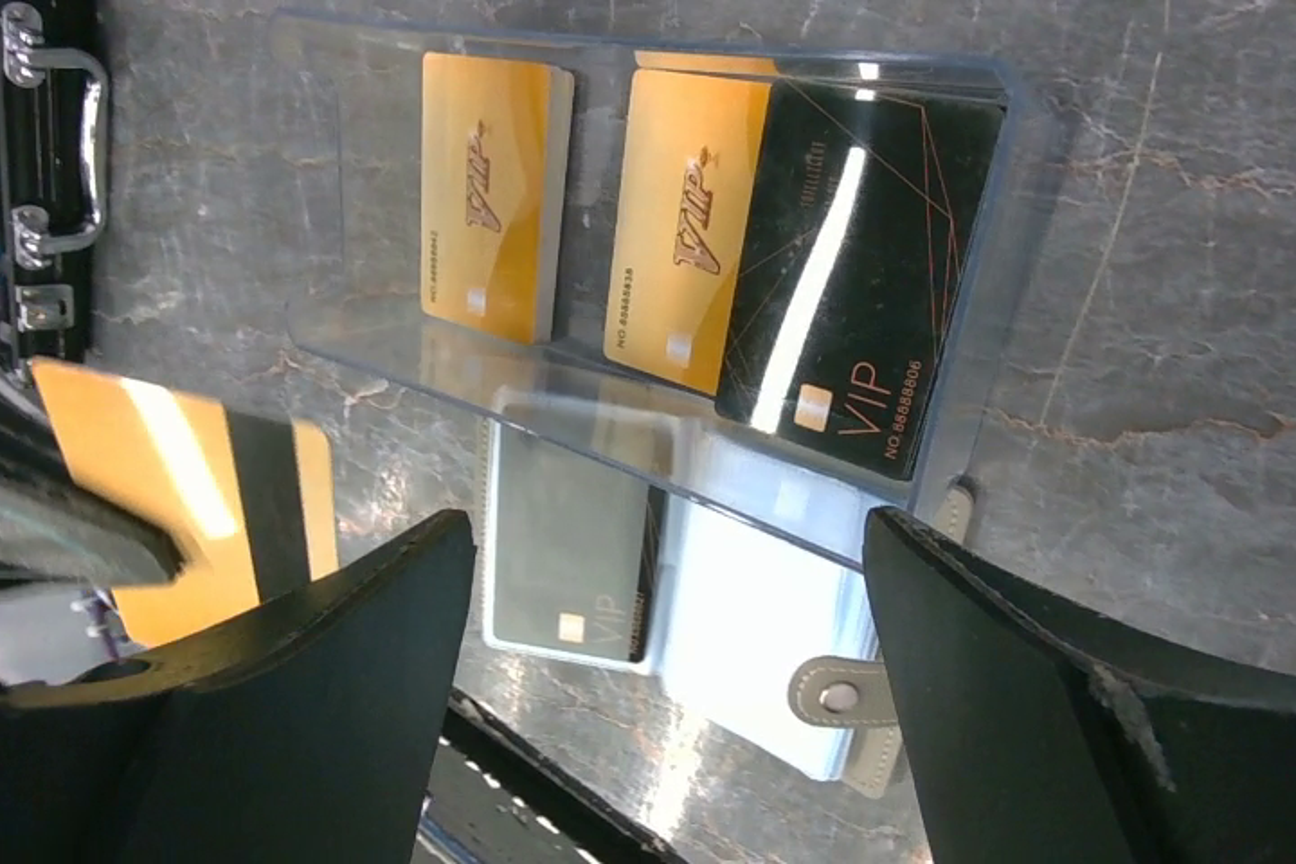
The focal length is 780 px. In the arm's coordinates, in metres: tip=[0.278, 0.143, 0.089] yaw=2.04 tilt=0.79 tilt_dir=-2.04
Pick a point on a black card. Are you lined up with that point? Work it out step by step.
Black card: pixel (873, 157)
Where the gripper would land, going straight down: (807, 438)
Offset right in the image ≈ 0.013 m
Offset up in the image ≈ 0.071 m
Image right, in the arm's axes = (cos(yaw), sin(yaw)) = (cos(2.04), sin(2.04)) = (-0.452, 0.892)
Image up, in the arm's axes = (-sin(yaw), cos(yaw)) = (-0.892, -0.452)
Move = offset right × image right + offset up × image up = 0.013 × (-0.452, 0.892) + 0.071 × (-0.892, -0.452) = (-0.069, -0.020) m
Goal = tip + move = (0.278, 0.143) + (-0.069, -0.020) = (0.209, 0.123) m
Length of the move = √((-0.069)² + (-0.020)²) = 0.072 m
Lined up (within 0.02 m)? 0.072 ≥ 0.02, so no
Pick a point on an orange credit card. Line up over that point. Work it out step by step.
Orange credit card: pixel (693, 112)
Where the gripper would land, going straight down: (807, 438)
Offset right in the image ≈ -0.041 m
Offset up in the image ≈ 0.085 m
Image right, in the arm's axes = (cos(yaw), sin(yaw)) = (cos(2.04), sin(2.04)) = (-0.452, 0.892)
Image up, in the arm's axes = (-sin(yaw), cos(yaw)) = (-0.892, -0.452)
Move = offset right × image right + offset up × image up = -0.041 × (-0.452, 0.892) + 0.085 × (-0.892, -0.452) = (-0.057, -0.075) m
Goal = tip + move = (0.278, 0.143) + (-0.057, -0.075) = (0.221, 0.068) m
Length of the move = √((-0.057)² + (-0.075)²) = 0.094 m
Lined up to begin with (within 0.02 m)? 0.094 ≥ 0.02, so no
